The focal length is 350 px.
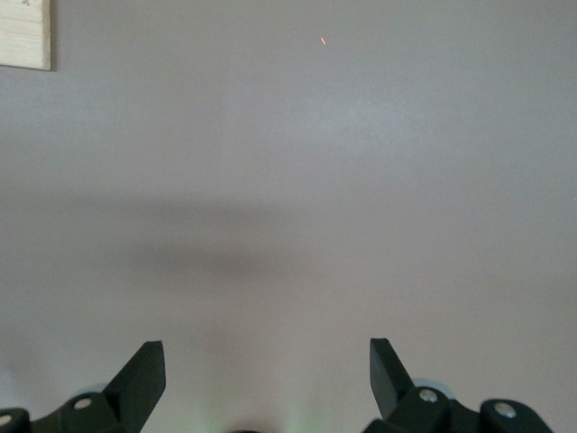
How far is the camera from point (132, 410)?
0.12 metres

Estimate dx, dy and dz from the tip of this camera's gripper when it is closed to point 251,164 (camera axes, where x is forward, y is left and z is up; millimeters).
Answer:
(395, 53, 145)

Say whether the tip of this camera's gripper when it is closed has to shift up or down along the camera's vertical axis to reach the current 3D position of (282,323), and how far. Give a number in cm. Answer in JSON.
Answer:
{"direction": "down", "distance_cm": 12.4}

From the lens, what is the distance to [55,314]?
61.1 cm

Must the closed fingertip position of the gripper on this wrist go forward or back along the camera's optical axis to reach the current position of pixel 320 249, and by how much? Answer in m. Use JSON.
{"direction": "forward", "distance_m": 0.418}

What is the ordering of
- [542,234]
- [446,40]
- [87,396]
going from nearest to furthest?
1. [87,396]
2. [446,40]
3. [542,234]

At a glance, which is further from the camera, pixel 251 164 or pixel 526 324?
pixel 526 324

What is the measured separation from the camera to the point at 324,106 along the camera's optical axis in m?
0.54

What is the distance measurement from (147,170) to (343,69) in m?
0.35

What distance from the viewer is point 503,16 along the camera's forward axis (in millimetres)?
513

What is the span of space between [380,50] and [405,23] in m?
0.05

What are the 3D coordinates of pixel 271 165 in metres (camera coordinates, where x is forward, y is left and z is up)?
(0.559, 0.030, 0.084)

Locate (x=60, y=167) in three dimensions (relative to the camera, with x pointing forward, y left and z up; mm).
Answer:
(565, 376, 83)

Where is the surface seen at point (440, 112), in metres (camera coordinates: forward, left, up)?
(0.539, -0.233, 0.164)

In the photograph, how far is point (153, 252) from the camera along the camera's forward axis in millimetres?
587

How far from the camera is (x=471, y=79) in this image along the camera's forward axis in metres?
0.53

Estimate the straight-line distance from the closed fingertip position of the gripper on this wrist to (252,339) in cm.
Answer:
47.8

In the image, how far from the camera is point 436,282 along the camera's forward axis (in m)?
0.59

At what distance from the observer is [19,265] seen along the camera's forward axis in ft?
1.95

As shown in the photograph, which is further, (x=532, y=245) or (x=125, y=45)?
(x=532, y=245)

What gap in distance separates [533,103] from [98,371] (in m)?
0.86

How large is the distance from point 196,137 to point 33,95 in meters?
0.26

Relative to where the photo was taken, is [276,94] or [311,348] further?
[311,348]

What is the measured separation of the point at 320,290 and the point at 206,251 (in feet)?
0.67

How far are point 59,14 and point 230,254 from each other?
1.471 feet

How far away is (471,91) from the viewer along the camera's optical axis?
0.53 m

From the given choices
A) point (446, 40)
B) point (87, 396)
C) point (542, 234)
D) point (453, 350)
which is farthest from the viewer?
point (453, 350)
